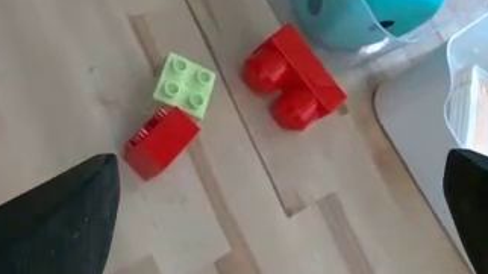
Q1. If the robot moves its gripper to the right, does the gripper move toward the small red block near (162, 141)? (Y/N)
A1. N

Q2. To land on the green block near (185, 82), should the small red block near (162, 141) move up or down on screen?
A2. Up

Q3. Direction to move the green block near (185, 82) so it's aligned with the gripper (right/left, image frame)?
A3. Right

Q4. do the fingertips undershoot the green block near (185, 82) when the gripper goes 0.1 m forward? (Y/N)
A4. Y

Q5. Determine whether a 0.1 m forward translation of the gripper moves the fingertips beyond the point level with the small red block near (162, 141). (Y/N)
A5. N

